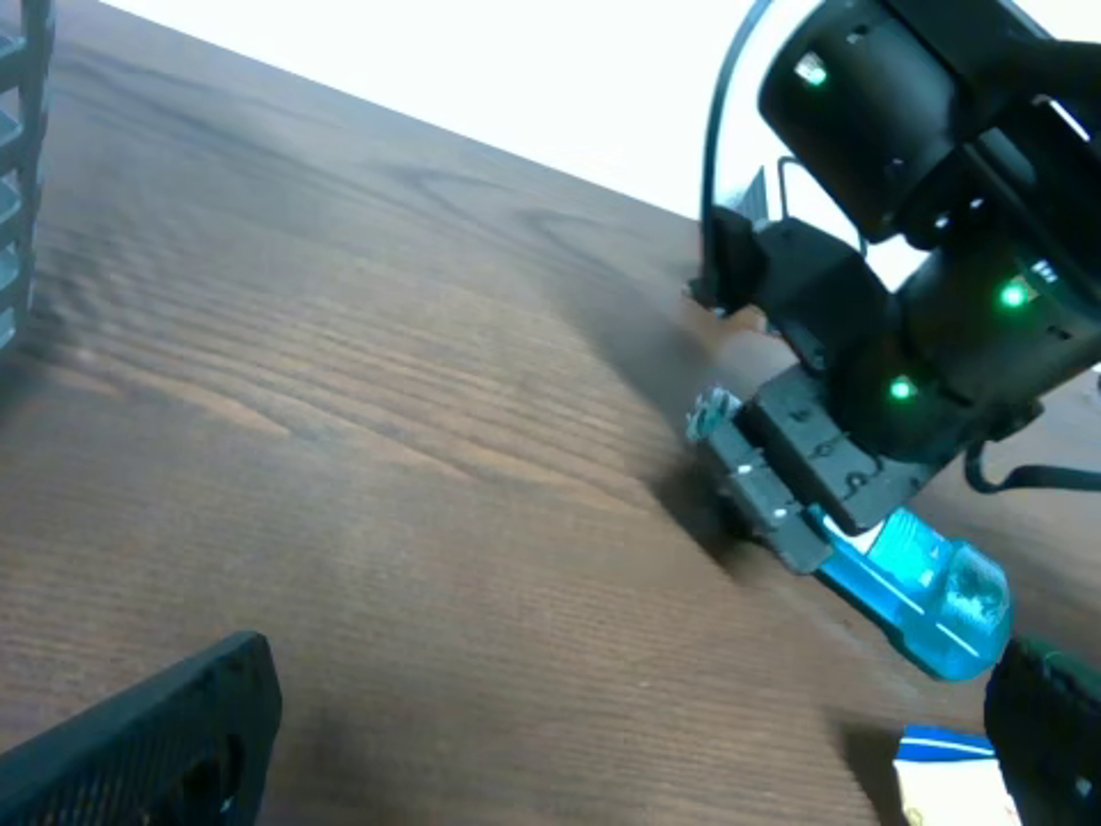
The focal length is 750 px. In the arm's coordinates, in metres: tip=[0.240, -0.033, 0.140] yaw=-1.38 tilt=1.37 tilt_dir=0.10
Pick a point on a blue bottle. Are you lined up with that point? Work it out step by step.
Blue bottle: at (916, 577)
Spot straight below the gripper: below the picture
Error right in the picture ≈ 0.176 m
Error up in the picture ≈ 0.148 m
Picture right, in the arm's axes = (cos(yaw), sin(yaw)) = (cos(-1.38), sin(-1.38)) = (0.190, -0.982)
Picture up, in the arm's axes = (-sin(yaw), cos(yaw)) = (0.982, 0.190)
Move = error right × picture right + error up × picture up = 0.176 × (0.190, -0.982) + 0.148 × (0.982, 0.190) = (0.179, -0.145) m
Goal = tip + move = (0.240, -0.033) + (0.179, -0.145) = (0.419, -0.178) m
Distance to move = √(0.179² + (-0.145)²) = 0.230 m
Lined up (within 0.02 m)? 0.230 ≥ 0.02, so no
